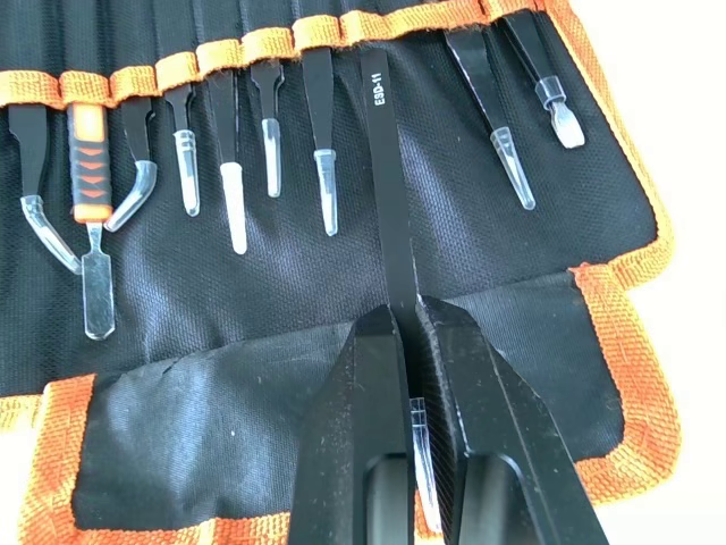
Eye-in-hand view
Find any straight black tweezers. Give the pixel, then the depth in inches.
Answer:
386,193, 4 inches
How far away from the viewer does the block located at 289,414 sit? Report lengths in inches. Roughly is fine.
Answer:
I can't spot any block.
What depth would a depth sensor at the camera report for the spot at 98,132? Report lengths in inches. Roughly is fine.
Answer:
Looks like 5 inches.
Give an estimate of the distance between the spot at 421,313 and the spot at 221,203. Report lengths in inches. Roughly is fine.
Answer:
3 inches or so.
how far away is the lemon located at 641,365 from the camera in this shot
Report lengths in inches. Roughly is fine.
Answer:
I don't see any lemon in this image.
